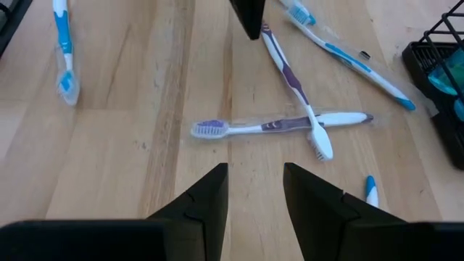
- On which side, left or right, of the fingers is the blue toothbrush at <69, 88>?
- Left
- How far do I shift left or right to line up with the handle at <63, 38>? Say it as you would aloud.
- Left by nineteen centimetres
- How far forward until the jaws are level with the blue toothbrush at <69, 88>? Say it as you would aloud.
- Eleven centimetres
